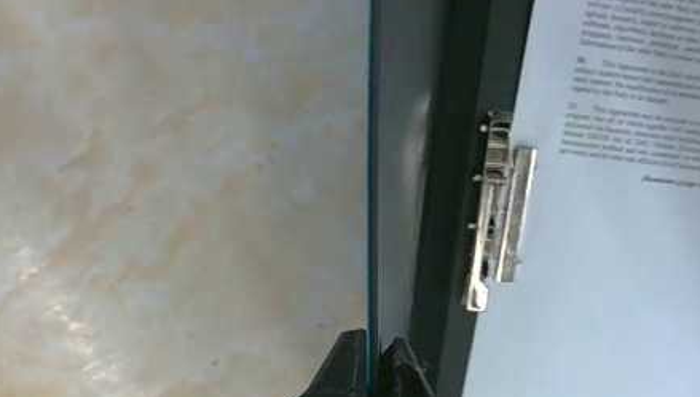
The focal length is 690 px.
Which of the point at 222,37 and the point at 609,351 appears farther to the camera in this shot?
the point at 609,351

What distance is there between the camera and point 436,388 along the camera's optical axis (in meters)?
0.362

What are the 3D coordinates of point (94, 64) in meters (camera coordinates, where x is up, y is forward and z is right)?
(0.060, 0.322, -0.115)

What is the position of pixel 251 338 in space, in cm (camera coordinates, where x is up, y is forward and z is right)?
(-7.2, 35.1, -5.1)

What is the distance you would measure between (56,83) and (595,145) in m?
0.258

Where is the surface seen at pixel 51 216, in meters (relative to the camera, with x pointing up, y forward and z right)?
(-0.009, 0.333, -0.142)

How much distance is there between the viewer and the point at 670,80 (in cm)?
34.2

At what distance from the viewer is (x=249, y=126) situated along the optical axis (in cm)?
33.1

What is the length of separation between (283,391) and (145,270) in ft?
0.309

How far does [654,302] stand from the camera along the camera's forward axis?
0.363 m

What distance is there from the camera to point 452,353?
0.359 meters

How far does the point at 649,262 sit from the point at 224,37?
0.243 meters

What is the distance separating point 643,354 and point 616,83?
0.486ft

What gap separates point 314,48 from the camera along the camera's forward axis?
327 millimetres

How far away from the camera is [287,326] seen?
1.151ft

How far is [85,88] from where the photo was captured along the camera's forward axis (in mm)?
324

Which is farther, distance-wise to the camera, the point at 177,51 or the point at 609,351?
the point at 609,351

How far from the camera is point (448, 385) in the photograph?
0.362 meters

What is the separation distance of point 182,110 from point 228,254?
7.2 cm

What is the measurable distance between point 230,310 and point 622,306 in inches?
8.18
